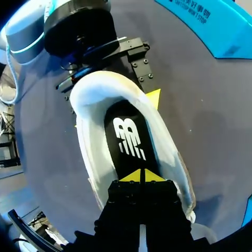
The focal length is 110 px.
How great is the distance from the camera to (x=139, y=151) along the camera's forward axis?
115 mm

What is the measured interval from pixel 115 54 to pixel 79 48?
43mm

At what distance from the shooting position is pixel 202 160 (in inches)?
6.02

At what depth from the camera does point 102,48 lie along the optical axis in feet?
0.34

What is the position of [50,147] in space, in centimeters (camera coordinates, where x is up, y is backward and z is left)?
(-4.5, -20.4, 17.2)

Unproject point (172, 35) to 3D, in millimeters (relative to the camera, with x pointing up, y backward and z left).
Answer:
(214, -178, -97)

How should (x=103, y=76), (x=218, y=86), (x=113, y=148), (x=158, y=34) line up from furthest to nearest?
(x=158, y=34)
(x=218, y=86)
(x=113, y=148)
(x=103, y=76)

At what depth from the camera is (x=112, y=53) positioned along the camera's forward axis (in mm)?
106

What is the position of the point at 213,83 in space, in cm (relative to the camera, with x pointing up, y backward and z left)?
(8.9, -15.7, -17.1)

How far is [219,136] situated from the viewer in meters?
0.15

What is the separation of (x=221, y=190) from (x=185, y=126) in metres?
0.17

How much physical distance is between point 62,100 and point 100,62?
14.1 centimetres

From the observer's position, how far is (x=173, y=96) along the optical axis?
17.0 centimetres

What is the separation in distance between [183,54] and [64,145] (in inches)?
11.98

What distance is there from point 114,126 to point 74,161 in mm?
129

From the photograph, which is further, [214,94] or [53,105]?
[53,105]

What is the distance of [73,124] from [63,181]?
129mm

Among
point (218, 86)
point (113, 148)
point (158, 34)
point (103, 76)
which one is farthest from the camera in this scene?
point (158, 34)

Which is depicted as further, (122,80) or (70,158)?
(70,158)

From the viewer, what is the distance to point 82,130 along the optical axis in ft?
0.33

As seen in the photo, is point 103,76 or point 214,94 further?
point 214,94

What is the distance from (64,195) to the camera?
0.19 metres

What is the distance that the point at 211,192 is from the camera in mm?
142
